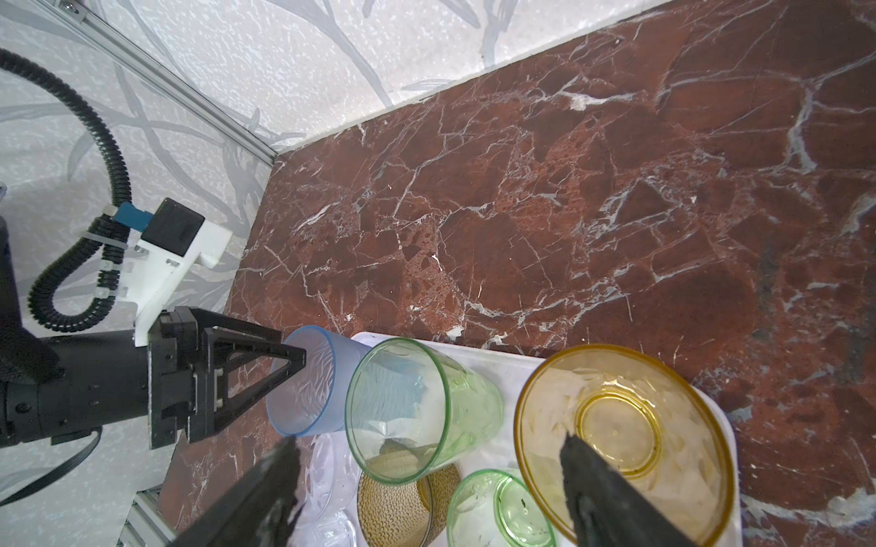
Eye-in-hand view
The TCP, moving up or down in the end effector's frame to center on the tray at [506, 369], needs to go 12.7 cm down.
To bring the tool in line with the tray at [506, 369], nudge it right.
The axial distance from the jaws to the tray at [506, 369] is 17.4 cm.
